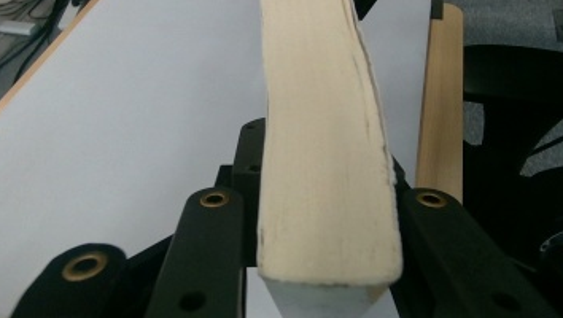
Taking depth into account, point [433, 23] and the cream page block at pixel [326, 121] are 18.8 in apart.
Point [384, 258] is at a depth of 2.4 in.
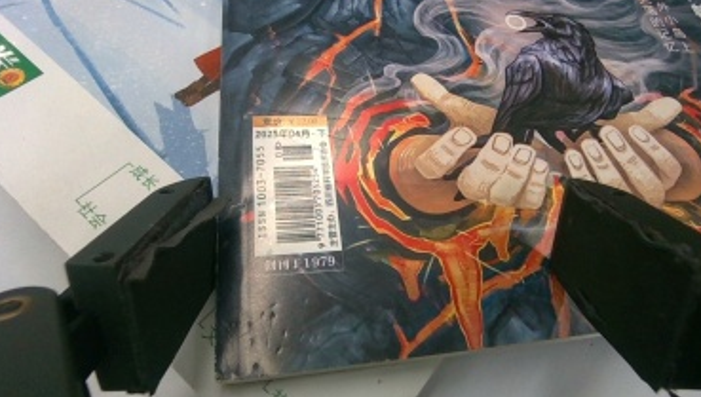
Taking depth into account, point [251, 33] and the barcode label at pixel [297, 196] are 2.4 in apart.
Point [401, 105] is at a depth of 4.4 in.
